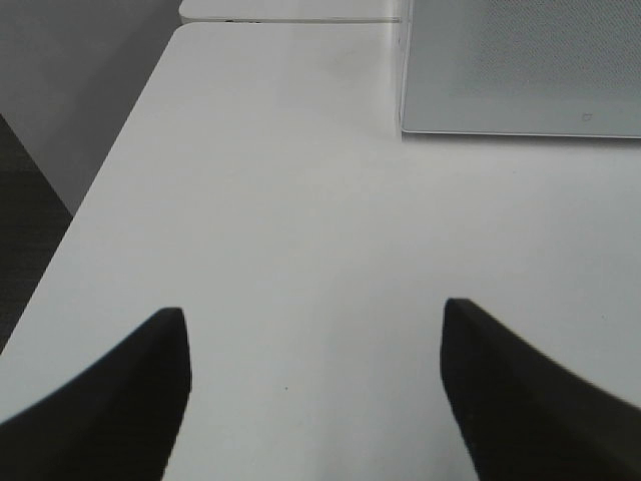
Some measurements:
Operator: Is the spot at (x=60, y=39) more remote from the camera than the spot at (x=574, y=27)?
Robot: yes
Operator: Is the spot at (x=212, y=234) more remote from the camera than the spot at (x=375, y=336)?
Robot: yes
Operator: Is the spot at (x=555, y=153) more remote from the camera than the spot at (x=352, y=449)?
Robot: yes
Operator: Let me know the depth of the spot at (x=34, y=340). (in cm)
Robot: 41.2 cm, roughly.
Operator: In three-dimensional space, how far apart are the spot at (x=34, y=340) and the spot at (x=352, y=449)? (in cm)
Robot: roughly 27.3 cm
